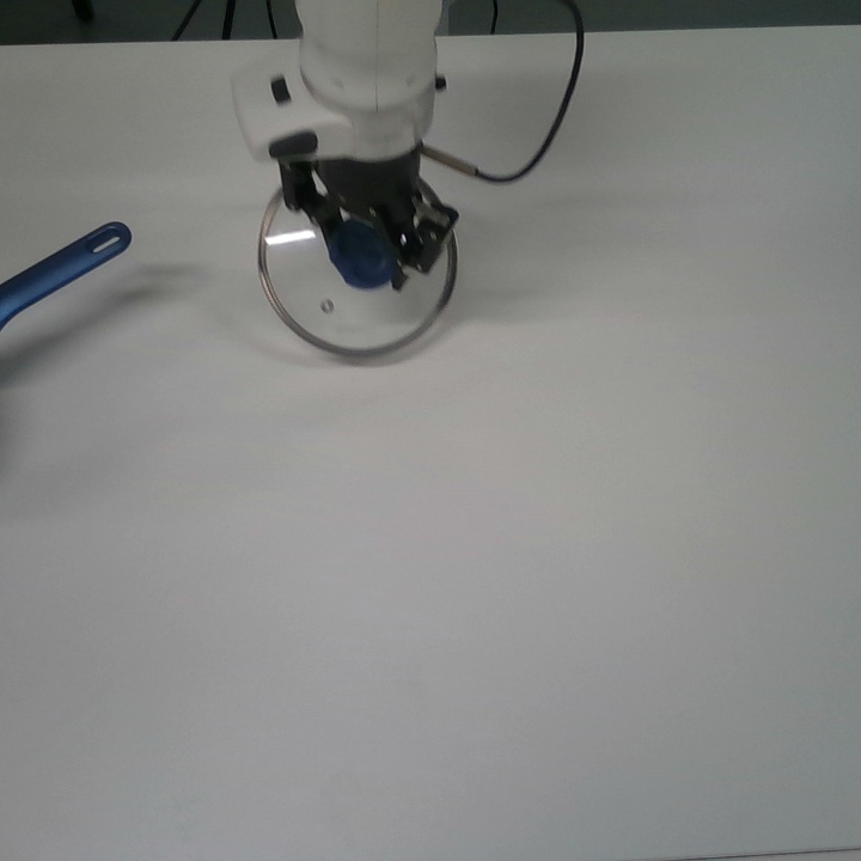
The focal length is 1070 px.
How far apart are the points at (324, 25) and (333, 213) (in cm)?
21.4
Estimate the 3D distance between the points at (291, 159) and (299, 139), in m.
0.120
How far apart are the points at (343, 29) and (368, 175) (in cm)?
13.1
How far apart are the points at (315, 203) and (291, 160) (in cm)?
5.1
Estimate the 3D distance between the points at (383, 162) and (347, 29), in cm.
12.2
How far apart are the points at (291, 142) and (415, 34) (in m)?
0.111
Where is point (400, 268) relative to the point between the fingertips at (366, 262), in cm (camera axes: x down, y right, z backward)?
1.0, 3.0, 3.4
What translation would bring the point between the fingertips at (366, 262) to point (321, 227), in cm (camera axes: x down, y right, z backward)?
-2.4, -3.4, 2.3
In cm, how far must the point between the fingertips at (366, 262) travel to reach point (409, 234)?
6.2
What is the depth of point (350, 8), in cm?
59.1
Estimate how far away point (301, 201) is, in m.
0.827
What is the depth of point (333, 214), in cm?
81.2
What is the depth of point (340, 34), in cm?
60.9
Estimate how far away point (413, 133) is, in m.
0.698
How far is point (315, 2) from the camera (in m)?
0.599
